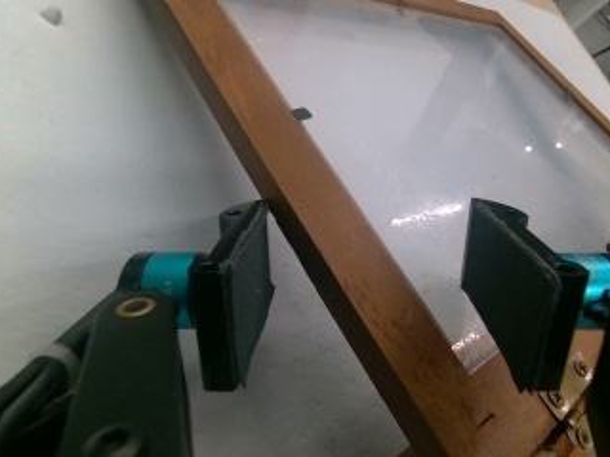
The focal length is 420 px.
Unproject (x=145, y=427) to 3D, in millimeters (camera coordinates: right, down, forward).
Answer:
(-18, 22, 47)

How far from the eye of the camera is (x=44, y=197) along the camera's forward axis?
106mm

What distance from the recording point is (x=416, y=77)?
8.49 inches

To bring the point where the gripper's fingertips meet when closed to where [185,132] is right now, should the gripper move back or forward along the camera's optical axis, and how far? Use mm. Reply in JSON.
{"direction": "forward", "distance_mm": 22}

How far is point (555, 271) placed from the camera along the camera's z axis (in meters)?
0.064

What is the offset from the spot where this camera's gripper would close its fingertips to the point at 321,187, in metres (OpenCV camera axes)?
(-0.013, -0.017, -0.020)

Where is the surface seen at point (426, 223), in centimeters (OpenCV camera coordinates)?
(4.8, -0.2, 16.1)

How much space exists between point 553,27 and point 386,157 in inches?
14.78

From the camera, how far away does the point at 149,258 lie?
0.256ft

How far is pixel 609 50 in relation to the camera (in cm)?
286.1

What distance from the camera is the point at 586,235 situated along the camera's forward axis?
0.179 metres

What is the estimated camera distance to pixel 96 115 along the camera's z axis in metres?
0.122

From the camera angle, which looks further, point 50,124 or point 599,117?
point 599,117

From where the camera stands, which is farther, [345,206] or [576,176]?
[576,176]

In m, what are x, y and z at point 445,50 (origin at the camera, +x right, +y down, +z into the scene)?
(0.085, -0.108, 0.244)

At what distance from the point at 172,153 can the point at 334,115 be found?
71 millimetres

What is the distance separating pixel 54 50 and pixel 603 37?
391.6cm

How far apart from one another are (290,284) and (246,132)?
0.162ft

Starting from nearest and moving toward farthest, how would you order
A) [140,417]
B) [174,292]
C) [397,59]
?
1. [140,417]
2. [174,292]
3. [397,59]

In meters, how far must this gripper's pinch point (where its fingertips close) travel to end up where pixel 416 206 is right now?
0.062

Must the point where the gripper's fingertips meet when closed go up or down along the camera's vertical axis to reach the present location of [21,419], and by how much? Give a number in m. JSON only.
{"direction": "down", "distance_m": 0.019}

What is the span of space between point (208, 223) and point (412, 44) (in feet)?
0.560

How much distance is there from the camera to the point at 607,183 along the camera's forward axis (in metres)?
0.216

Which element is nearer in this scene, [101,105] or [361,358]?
[361,358]

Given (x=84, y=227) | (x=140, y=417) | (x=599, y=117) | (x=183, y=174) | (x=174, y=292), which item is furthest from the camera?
(x=599, y=117)

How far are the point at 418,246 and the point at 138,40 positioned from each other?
0.120 m

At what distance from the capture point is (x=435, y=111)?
21.0 centimetres
